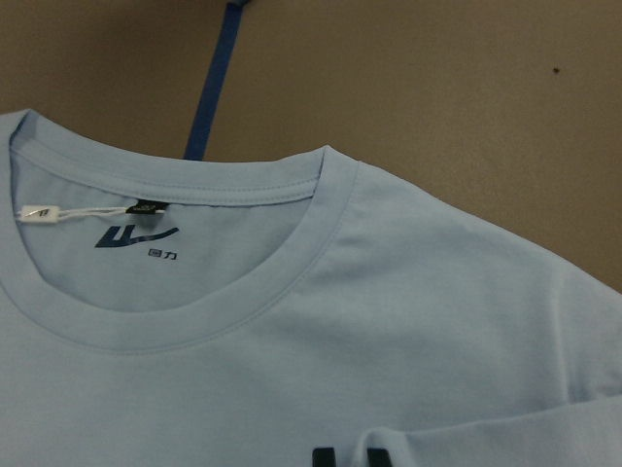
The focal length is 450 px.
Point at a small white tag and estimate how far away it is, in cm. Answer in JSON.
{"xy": [35, 214], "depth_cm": 21.9}
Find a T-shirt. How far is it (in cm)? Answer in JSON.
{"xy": [296, 310], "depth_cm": 20.1}
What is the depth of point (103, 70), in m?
0.250
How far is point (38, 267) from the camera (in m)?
0.210
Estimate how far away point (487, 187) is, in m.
0.224
